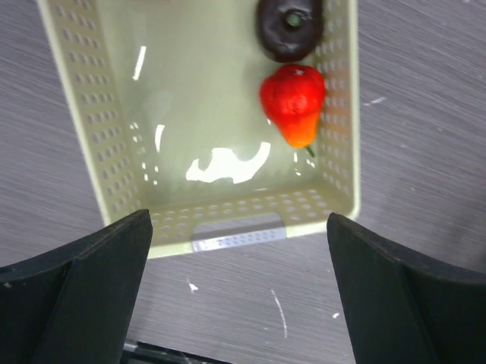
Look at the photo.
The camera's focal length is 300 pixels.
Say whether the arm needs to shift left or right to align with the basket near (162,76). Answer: left
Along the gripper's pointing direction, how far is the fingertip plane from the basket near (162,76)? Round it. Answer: 0.18 metres
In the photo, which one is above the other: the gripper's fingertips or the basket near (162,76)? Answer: the basket near (162,76)
